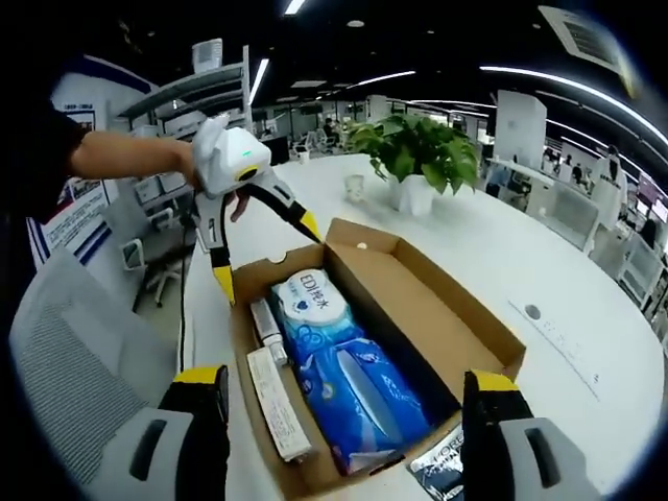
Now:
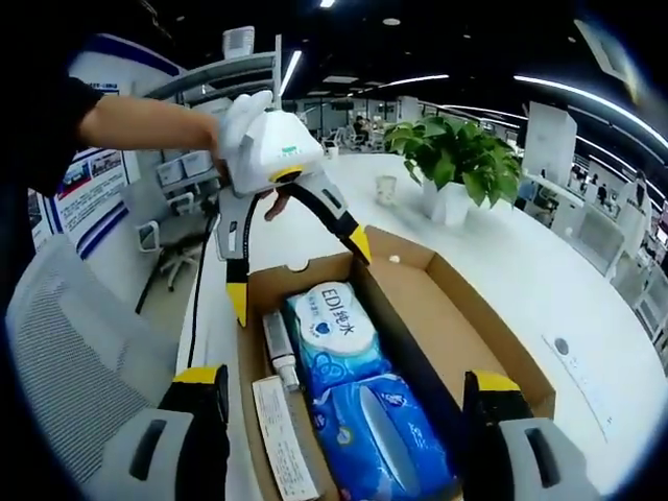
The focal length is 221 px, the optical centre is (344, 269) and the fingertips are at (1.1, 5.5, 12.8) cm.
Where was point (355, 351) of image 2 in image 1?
[330, 320]
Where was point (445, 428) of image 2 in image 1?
[416, 380]
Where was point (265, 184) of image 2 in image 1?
[232, 183]
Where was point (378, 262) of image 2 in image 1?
[347, 249]
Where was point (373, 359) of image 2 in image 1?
[346, 327]
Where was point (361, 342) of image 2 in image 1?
[335, 313]
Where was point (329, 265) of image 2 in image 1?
[304, 255]
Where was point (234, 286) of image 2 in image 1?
[219, 270]
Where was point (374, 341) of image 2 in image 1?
[346, 312]
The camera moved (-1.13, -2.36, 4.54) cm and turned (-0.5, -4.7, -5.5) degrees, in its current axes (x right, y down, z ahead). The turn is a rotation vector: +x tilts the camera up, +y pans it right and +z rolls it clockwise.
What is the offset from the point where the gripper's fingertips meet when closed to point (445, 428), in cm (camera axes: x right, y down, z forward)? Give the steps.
In image 1: (416, 380)
Lens distortion: too large to triangulate
Depth by eye ≈ 13.6 cm
Right of the camera ≈ 8.5 cm
Down from the camera ≈ 13.5 cm
From the fingertips = (right, down, depth) − fingertips = (8.5, 13.5, 13.6) − (1.1, 5.5, 12.8) = (7.4, 8.0, 0.8) cm
Between the fingers? no
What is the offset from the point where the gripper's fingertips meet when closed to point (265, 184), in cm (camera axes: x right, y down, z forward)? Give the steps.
In image 1: (232, 183)
Lens distortion: too large to triangulate
Depth by eye ≈ 15.0 cm
Right of the camera ≈ -6.0 cm
Down from the camera ≈ -6.4 cm
From the fingertips = (right, down, depth) − fingertips = (-6.0, -6.4, 15.0) − (1.1, 5.5, 12.8) = (-7.1, -11.9, 2.2) cm
Between the fingers? no
